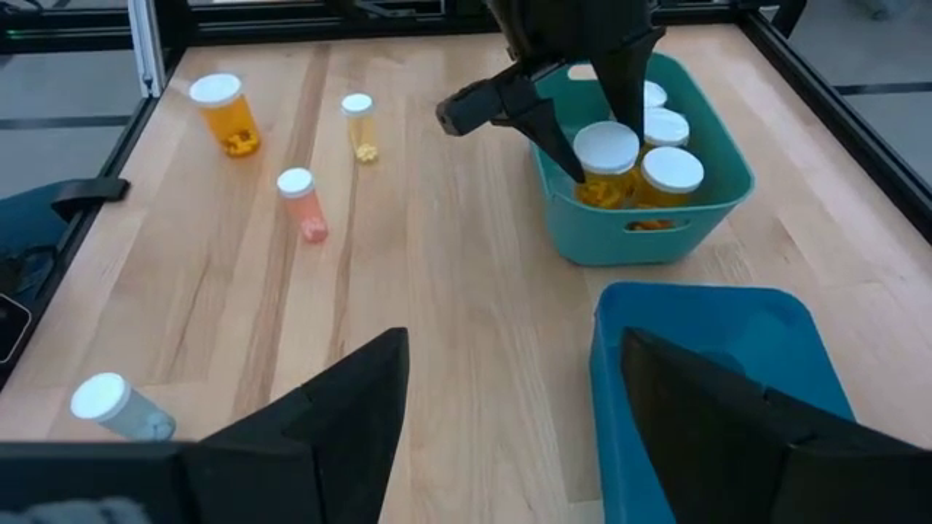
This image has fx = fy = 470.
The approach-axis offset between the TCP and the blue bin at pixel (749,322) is 0.18 m.
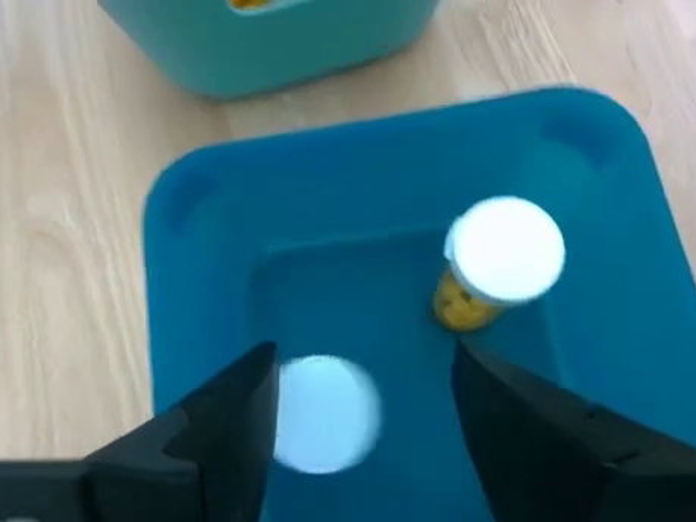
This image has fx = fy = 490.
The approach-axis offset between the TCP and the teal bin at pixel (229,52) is 0.09 m.
